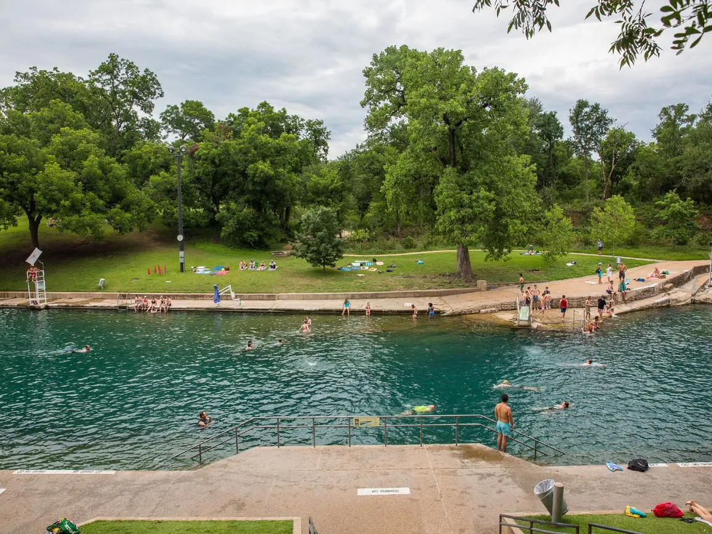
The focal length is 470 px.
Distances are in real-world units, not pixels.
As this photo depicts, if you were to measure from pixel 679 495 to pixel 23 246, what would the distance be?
61.0m

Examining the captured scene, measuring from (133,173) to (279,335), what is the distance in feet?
150

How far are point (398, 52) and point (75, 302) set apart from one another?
3853 centimetres

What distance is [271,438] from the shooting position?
1658cm

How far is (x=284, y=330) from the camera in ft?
102

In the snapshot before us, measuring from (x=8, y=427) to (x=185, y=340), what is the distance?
12.1m

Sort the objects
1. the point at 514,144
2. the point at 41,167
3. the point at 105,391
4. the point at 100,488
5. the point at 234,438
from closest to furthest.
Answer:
the point at 100,488 → the point at 234,438 → the point at 105,391 → the point at 41,167 → the point at 514,144

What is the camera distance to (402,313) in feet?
114

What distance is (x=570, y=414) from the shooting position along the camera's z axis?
17820 millimetres

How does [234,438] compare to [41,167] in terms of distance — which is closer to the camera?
[234,438]

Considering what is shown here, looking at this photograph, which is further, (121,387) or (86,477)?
(121,387)

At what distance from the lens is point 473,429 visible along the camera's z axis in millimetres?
16999

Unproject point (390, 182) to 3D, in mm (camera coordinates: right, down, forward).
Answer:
(2942, -7326, 40813)

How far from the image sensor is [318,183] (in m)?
61.7

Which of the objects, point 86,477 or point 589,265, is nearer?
point 86,477

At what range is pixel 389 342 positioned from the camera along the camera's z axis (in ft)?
91.4

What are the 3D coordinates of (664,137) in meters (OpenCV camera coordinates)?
(45.97, -19.30, 71.11)

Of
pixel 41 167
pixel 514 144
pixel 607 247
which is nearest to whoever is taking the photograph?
pixel 41 167

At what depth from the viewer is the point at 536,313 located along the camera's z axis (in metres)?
33.4

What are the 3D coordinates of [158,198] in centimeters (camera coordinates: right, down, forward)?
(-2430, -842, 5803)

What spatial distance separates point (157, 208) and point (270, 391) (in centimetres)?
4113

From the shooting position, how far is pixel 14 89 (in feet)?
207

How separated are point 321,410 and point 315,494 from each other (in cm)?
743
